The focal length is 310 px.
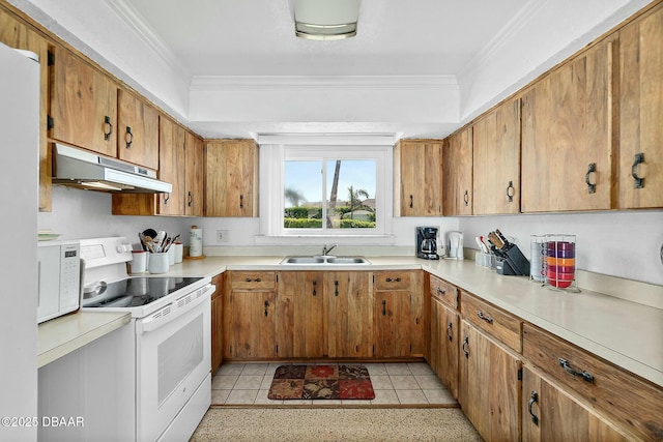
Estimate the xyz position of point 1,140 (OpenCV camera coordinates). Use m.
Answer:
(-0.68, -0.17, 0.64)

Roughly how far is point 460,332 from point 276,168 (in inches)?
89.5

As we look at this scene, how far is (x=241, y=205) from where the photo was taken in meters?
3.04

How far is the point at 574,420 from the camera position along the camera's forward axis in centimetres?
107

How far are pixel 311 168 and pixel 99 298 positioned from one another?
2.26 m

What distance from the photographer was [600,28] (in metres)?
1.31

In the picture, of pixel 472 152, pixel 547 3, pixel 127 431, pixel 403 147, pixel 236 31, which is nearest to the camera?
pixel 127 431

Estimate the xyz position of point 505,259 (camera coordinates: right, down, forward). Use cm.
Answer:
(119, 26, 213)

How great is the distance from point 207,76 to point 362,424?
279cm

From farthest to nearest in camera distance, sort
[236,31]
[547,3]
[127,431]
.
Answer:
[236,31] > [547,3] > [127,431]

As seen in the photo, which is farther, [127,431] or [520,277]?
[520,277]

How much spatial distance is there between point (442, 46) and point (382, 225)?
1.78 metres

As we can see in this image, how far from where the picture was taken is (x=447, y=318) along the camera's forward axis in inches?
87.7

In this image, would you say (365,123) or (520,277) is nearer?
(520,277)

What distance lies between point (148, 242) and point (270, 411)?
4.98 ft

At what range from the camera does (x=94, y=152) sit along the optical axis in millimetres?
1617

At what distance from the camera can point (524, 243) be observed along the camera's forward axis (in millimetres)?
2270

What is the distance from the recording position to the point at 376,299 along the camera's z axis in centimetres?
268

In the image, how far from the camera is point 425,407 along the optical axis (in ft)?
6.96

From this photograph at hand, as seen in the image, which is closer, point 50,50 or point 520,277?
point 50,50

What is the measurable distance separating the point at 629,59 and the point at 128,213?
2.81 metres

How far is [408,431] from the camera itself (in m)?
1.89

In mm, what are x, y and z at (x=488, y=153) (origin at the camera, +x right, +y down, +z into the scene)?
(1136, -487, 2240)
